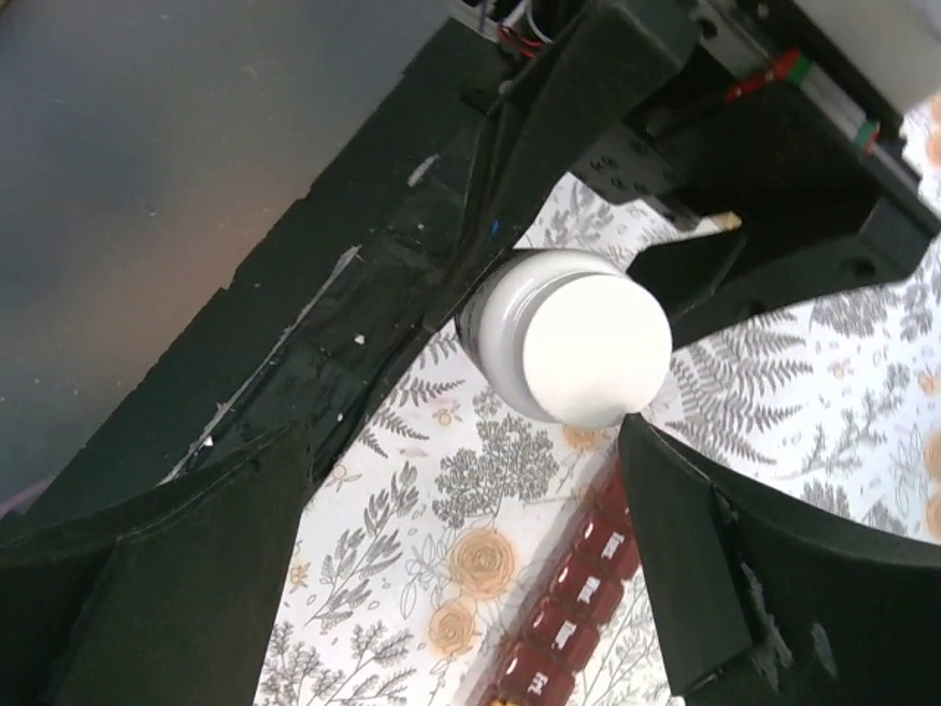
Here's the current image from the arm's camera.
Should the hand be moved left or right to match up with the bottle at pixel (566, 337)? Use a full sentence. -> From the hand's current position, the bottle at pixel (566, 337) is to the right.
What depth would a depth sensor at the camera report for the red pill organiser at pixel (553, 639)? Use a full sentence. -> Seen from the camera, the red pill organiser lies at a depth of 32.3 cm.
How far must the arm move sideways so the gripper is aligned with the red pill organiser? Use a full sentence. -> Taken left-right from the claw, the red pill organiser is located 4.8 cm right.
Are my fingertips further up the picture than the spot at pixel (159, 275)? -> No.
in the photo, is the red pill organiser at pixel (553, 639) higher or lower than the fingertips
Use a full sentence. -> In the photo, the red pill organiser at pixel (553, 639) appears lower than the fingertips.
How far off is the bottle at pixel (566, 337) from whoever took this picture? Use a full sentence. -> Measured from the camera, the bottle at pixel (566, 337) is 14.0 cm away.
